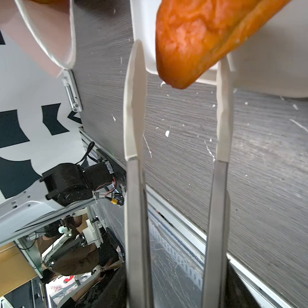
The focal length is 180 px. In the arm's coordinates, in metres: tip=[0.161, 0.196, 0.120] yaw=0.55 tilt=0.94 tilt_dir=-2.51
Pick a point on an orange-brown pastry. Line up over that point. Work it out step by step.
Orange-brown pastry: at (204, 37)
Going straight down, the gripper lands at: (280, 187)
Error right in the picture ≈ -0.027 m
Error up in the picture ≈ 0.096 m
Picture right, in the arm's axes = (cos(yaw), sin(yaw)) = (cos(0.55), sin(0.55)) = (0.853, 0.523)
Picture up, in the arm's axes = (-sin(yaw), cos(yaw)) = (-0.523, 0.853)
Move = error right × picture right + error up × picture up = -0.027 × (0.853, 0.523) + 0.096 × (-0.523, 0.853) = (-0.073, 0.068) m
Goal = tip + move = (0.161, 0.196) + (-0.073, 0.068) = (0.088, 0.264) m
Distance to move = √((-0.073)² + 0.068²) = 0.100 m
Already lined up (within 0.02 m)? 0.100 ≥ 0.02, so no
